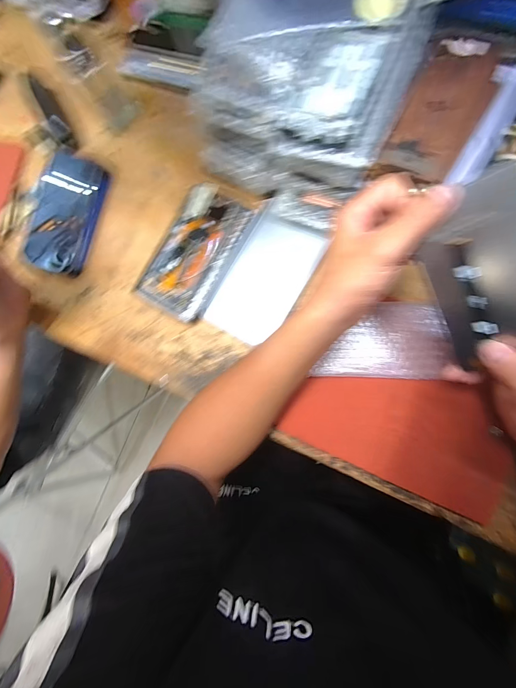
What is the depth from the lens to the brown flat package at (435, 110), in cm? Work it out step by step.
Edges: (481, 40), (416, 176)
Actual size parallel to the image plane ≈ 15.1 cm
Size in the image = √((481 − 416)² + (176 − 40)²) = 151 px
Focal length ≈ 290 px
Distance from the camera = focal length × actual size ÷ size in the image = 290 × 15.1 ÷ 151 = 29.0 cm
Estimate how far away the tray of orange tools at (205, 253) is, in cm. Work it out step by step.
Edges: (228, 197), (161, 309)
Actual size parallel to the image plane ≈ 17.4 cm
Size in the image = √((228 − 161)² + (309 − 197)²) = 131 px
Distance from the camera = focal length × actual size ÷ size in the image = 290 × 17.4 ÷ 131 = 38.5 cm
